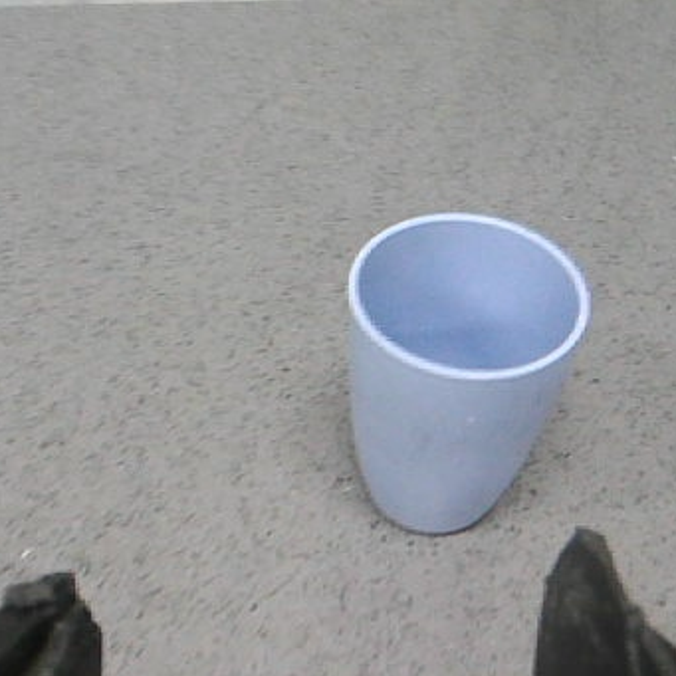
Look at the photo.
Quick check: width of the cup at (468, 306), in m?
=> 0.071 metres.
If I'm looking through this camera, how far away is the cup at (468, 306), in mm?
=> 366 millimetres.
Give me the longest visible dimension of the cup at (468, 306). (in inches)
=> 4.6 inches.
